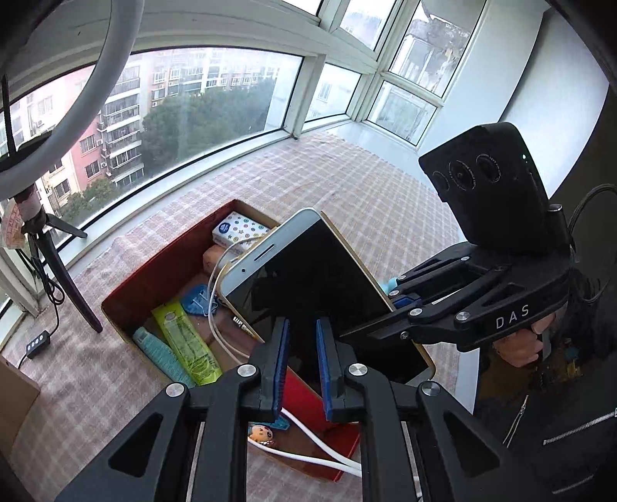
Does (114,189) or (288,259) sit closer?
(288,259)

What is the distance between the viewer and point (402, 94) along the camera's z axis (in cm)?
106.6

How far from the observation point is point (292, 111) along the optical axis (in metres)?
0.706

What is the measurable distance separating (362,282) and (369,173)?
29.19 inches

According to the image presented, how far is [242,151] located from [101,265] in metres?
0.469

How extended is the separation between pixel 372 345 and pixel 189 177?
0.516m

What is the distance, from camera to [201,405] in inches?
2.53

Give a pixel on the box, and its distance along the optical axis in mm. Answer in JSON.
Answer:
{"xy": [154, 278], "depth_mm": 256}

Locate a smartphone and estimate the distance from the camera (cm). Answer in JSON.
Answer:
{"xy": [309, 286], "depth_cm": 12.3}

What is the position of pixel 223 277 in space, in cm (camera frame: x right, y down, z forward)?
(-4.4, 0.9, 12.4)

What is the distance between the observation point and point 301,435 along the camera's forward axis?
237 millimetres

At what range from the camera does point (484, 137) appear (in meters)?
0.082

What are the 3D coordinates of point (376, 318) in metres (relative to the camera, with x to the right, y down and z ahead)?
(0.040, 0.032, 0.126)

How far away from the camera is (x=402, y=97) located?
3.541 ft

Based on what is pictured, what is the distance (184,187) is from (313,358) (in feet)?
1.586

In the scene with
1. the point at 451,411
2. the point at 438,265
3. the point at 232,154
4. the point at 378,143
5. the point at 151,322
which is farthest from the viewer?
the point at 378,143

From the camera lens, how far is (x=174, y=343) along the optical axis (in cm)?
25.5

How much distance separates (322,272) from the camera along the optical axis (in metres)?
0.122

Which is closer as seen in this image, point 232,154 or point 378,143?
point 232,154
